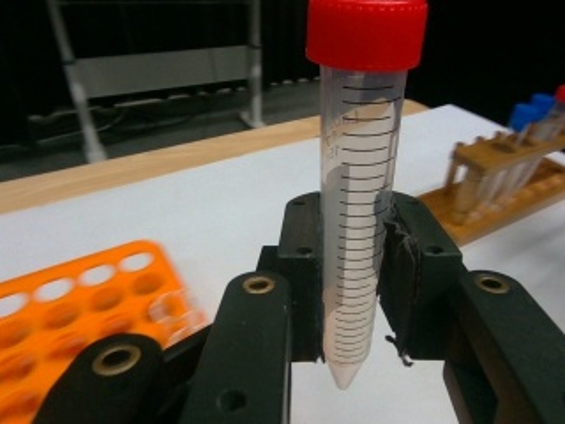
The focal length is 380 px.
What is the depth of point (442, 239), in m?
0.079
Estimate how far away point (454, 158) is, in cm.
32.0
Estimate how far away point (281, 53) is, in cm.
234.1
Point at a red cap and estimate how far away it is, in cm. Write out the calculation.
Location: (366, 32)
Edges: (308, 35), (422, 35)
Size in the image = 422 - 308 = 114 px
Actual size: about 2.0 cm
Depth = focal length * actual size / size in the image = 380 * 2.0 / 114 = 6.7 cm
